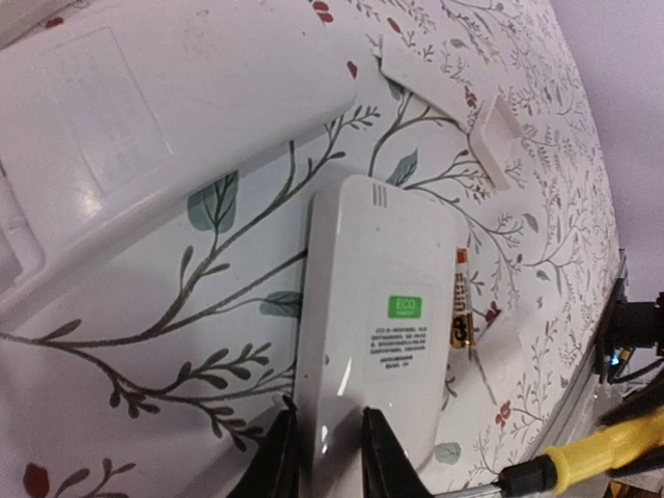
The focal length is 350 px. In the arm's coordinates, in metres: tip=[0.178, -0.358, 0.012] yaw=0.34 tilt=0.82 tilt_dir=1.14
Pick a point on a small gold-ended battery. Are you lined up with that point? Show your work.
Small gold-ended battery: at (462, 337)
Going straight down, the gripper lands at: (330, 423)
Gap right in the image ≈ 0.074 m
Gap up in the image ≈ 0.016 m
Image right, in the arm's axes = (cos(yaw), sin(yaw)) = (cos(0.34), sin(0.34)) = (0.943, 0.333)
Image up, in the arm's axes = (-sin(yaw), cos(yaw)) = (-0.333, 0.943)
Move = gap right × image right + gap up × image up = 0.074 × (0.943, 0.333) + 0.016 × (-0.333, 0.943) = (0.064, 0.040) m
Goal = tip + move = (0.178, -0.358) + (0.064, 0.040) = (0.242, -0.318) m
Length of the move = √(0.064² + 0.040²) = 0.075 m
Lined up (within 0.02 m)? 0.075 ≥ 0.02, so no
